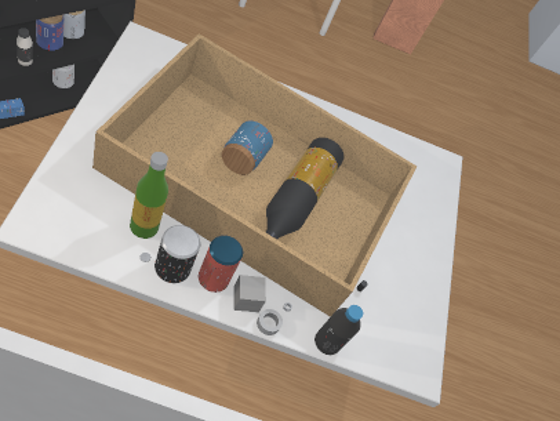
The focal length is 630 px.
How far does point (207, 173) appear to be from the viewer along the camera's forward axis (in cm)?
143.3

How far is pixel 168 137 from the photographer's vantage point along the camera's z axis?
4.781 ft

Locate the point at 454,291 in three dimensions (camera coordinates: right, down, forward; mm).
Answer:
(629, 295, 2287)

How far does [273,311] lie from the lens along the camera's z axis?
1268 millimetres

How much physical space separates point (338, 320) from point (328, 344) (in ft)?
0.24

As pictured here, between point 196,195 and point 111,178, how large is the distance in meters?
0.22

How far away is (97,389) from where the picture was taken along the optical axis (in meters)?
0.65

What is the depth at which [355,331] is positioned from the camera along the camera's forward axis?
1195 millimetres

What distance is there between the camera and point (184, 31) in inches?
103.38

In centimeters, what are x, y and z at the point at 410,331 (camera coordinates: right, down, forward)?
(28.1, 26.3, 136.1)

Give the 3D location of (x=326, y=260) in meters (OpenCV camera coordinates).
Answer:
(0.102, 0.111, 1.397)

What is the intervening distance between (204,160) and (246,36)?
141.6 cm

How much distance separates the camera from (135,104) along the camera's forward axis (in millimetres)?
1349

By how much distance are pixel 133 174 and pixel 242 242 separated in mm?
265

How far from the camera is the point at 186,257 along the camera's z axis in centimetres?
117.6

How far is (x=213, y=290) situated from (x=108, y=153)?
353mm

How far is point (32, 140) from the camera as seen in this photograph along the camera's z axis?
83.14 inches
